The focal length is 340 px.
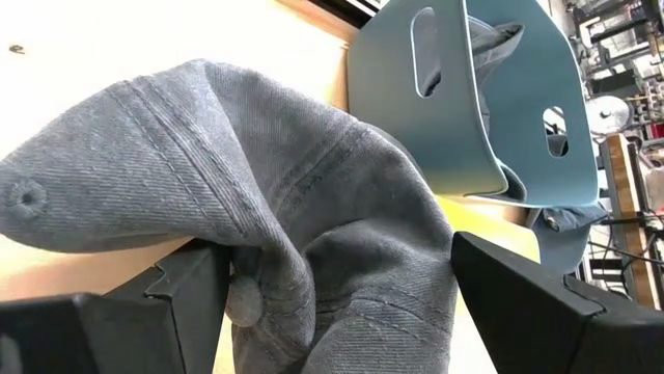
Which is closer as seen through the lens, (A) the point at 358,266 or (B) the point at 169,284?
(B) the point at 169,284

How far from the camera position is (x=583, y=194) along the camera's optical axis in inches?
13.63

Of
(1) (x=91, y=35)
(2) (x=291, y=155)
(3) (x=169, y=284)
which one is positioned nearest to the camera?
(3) (x=169, y=284)

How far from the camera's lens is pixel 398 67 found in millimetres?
239

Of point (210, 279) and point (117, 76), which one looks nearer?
point (210, 279)

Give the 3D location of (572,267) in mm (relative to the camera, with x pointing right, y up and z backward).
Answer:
(360, -118, -504)

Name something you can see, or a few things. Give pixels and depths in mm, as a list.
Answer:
- grey hat [291,177]: 111 mm

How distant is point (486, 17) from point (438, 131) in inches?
7.15

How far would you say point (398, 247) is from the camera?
0.342ft

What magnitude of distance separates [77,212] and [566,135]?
0.45 meters

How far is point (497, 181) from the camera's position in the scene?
200 mm

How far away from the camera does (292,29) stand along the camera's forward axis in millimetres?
273

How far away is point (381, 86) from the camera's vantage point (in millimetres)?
255

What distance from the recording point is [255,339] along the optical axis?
104 millimetres

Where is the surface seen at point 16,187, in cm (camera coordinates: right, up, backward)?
(-6.8, 0.0, -7.1)

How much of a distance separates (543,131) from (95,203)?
0.44m

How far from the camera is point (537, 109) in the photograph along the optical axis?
0.40 meters

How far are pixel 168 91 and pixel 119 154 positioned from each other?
19 millimetres
